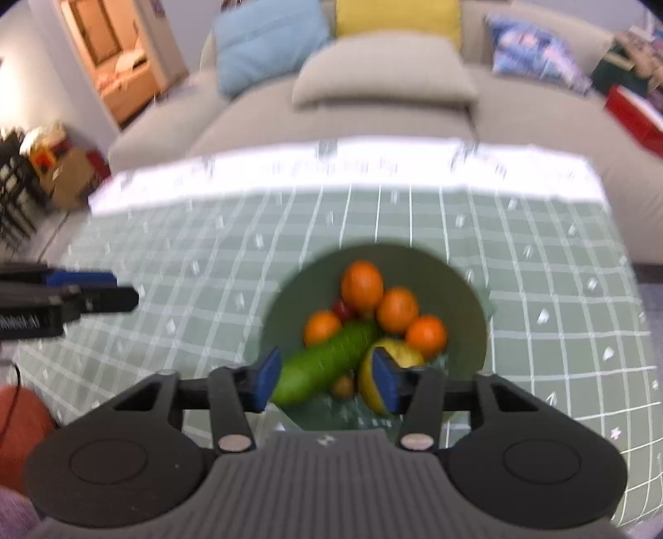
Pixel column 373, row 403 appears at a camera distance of 25 centimeters.
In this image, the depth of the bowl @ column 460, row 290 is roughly 27 centimeters.
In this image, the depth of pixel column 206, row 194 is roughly 56 centimeters.
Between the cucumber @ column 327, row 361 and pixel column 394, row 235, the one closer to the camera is the cucumber @ column 327, row 361.
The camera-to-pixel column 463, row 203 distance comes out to 42 centimeters.
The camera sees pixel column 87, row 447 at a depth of 4 centimeters.
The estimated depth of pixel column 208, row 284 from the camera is 42 centimeters.
